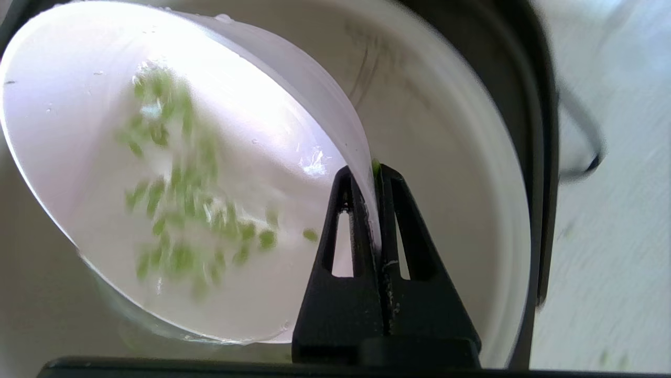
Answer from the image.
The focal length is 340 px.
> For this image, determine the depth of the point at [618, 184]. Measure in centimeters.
Its depth is about 33.8 centimeters.
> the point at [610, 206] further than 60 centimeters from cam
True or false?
false
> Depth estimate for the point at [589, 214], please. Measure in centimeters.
32.8 centimeters or so.
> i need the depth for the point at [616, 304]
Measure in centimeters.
32.4 centimeters or so.
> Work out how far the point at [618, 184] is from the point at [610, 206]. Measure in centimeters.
About 2.5 centimeters.
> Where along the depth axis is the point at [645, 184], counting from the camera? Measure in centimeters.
33.9 centimeters, roughly.
